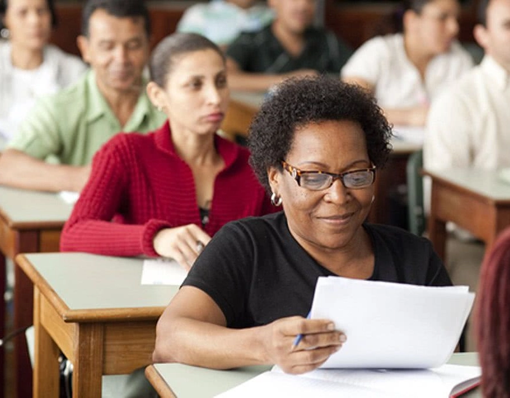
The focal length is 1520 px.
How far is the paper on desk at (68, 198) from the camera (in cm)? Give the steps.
Opposite edges: (58, 195), (79, 197)
Physical span ≈ 6.2 cm
Span in the image = sqrt((79 - 58)^2 + (197 - 195)^2) = 21 px
Distance from the camera = focal length * physical span / span in the image = 1520 * 6.2 / 21 = 448.8 cm
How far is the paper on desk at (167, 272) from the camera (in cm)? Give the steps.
Opposite edges: (142, 271), (187, 273)
Physical span ≈ 10.1 cm
Span in the image = sqrt((187 - 142)^2 + (273 - 271)^2) = 45 px
Distance from the camera = focal length * physical span / span in the image = 1520 * 10.1 / 45 = 341.2 cm
